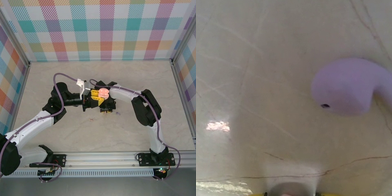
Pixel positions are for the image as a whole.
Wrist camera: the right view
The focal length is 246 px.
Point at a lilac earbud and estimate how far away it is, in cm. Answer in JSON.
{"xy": [359, 91], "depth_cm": 5.8}
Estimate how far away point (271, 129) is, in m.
0.078
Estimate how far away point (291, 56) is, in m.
0.066
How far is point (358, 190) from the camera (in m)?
0.086
